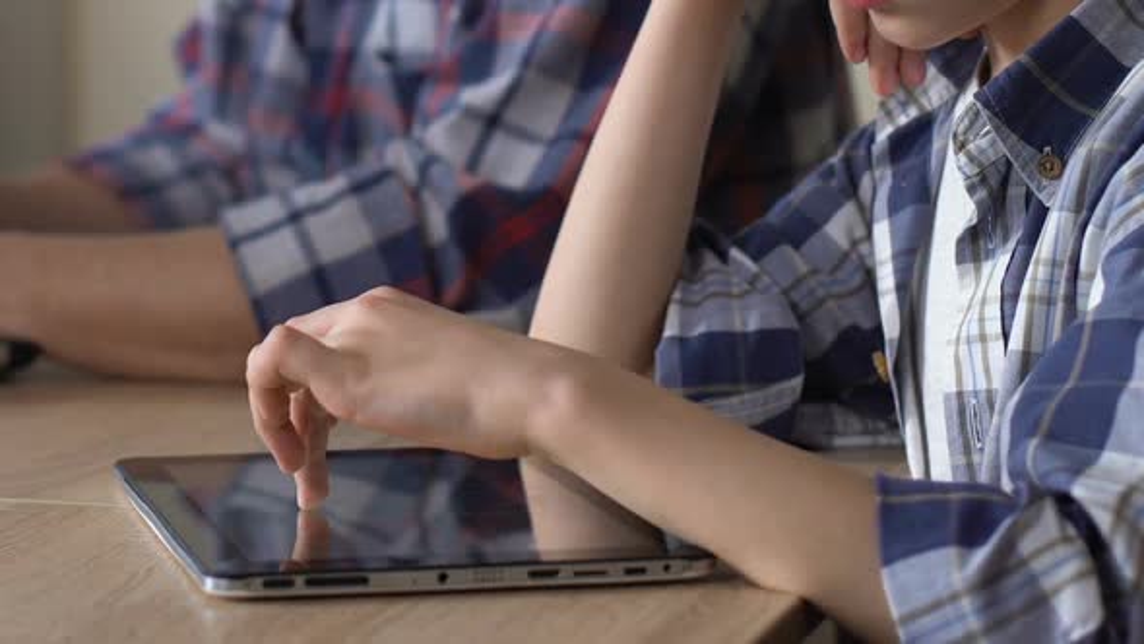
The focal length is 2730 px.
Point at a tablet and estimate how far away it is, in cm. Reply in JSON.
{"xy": [373, 526], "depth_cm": 113.8}
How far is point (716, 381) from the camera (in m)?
1.388
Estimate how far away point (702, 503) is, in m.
1.075
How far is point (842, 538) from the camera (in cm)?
105.9
